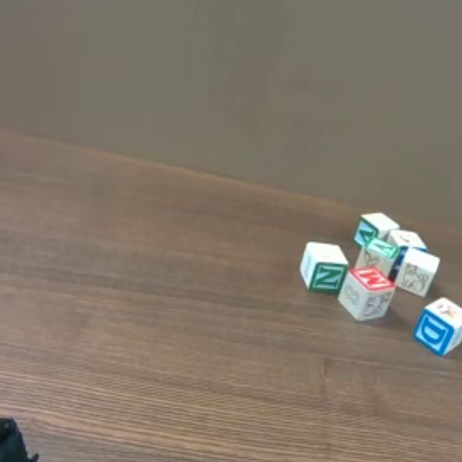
Estimate the camera's range to the blue-faced cube at (x=444, y=323). Reply in plain English.
The distance from the camera to the blue-faced cube at (x=444, y=323) is 41.6 cm.

How wide should I open the fingers to get around the blue-faced cube at (x=444, y=323)? Reply in plain English.
The blue-faced cube at (x=444, y=323) measures 3.5 cm across.

